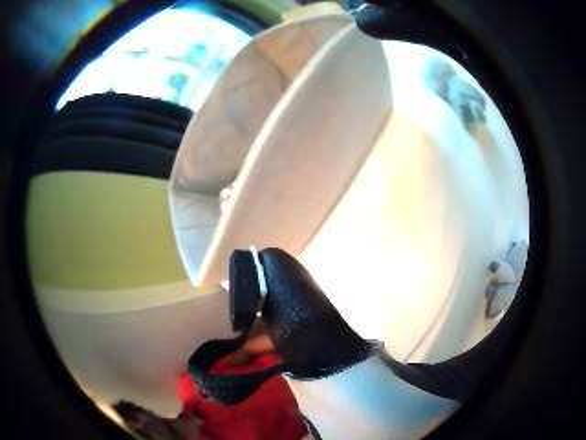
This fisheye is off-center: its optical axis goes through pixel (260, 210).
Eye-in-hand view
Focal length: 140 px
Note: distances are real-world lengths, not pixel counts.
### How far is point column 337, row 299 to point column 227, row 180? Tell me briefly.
Looks like 332 millimeters.

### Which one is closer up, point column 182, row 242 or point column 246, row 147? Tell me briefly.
Closer: point column 182, row 242

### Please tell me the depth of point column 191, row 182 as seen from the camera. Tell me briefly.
The depth is 295 millimeters.

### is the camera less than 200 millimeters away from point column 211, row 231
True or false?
false

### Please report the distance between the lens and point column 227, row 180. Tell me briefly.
Point column 227, row 180 sits about 338 millimeters away.

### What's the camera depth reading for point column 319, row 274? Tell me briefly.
Its depth is about 206 millimeters.

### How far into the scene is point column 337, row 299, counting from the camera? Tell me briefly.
181 millimeters, roughly.

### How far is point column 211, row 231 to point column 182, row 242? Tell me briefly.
Somewhere around 57 millimeters.

